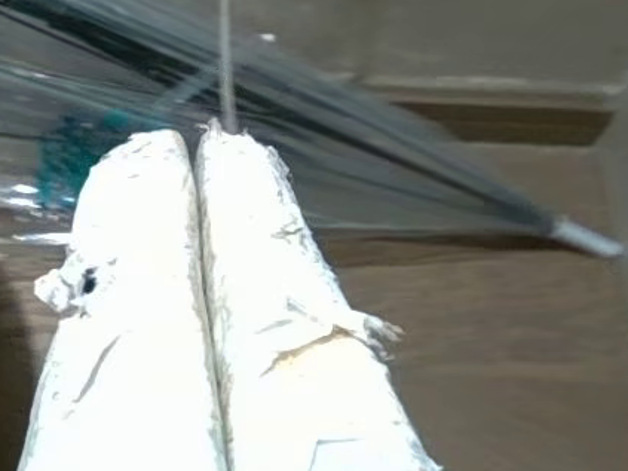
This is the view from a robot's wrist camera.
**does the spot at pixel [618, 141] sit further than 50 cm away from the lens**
Yes.

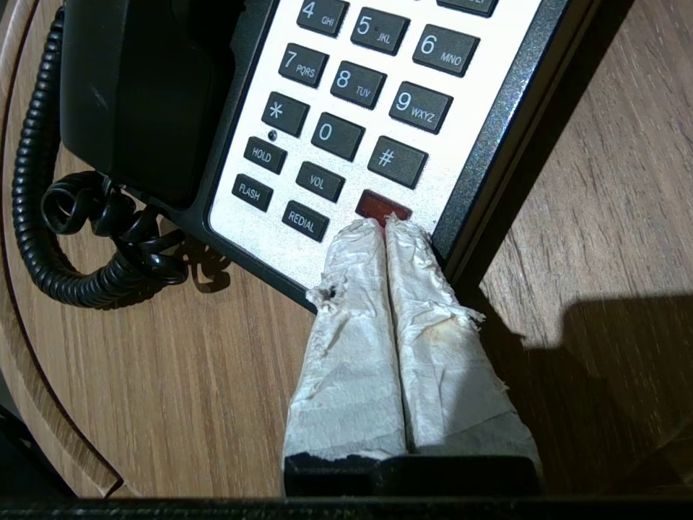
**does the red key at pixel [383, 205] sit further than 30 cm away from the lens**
No.

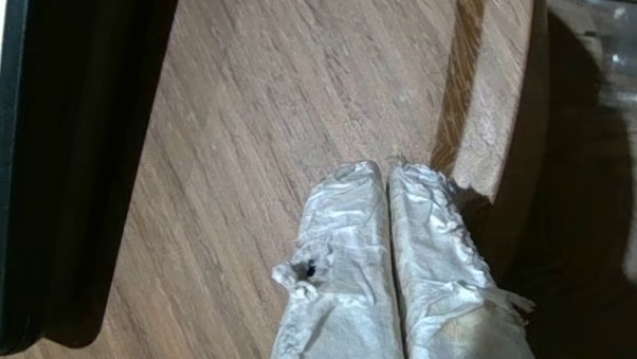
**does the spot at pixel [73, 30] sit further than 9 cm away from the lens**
Yes.

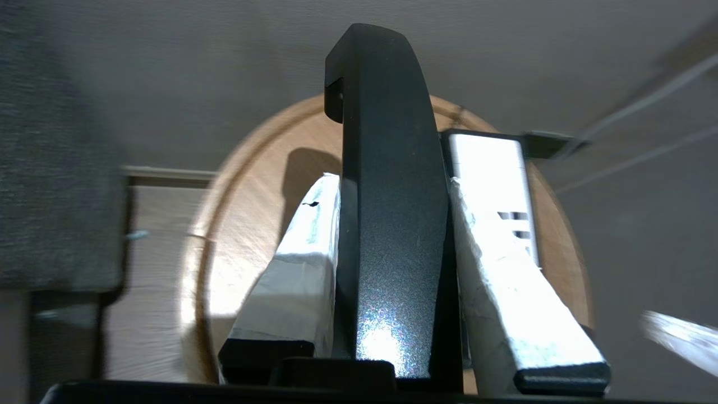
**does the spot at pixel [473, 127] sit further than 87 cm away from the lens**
No.

